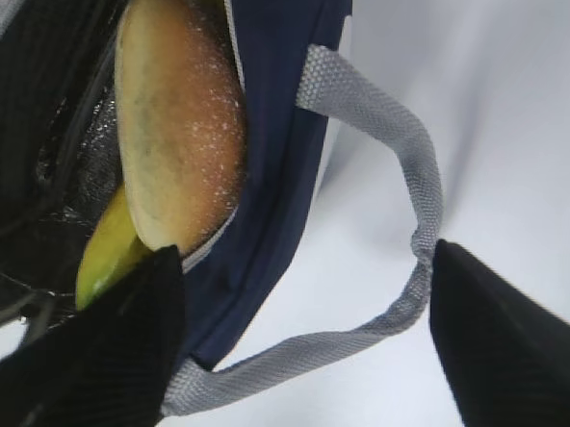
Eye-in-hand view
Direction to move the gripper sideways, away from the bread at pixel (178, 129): right.
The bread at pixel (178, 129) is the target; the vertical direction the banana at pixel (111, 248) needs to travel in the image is up.
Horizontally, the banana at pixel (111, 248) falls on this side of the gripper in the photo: left
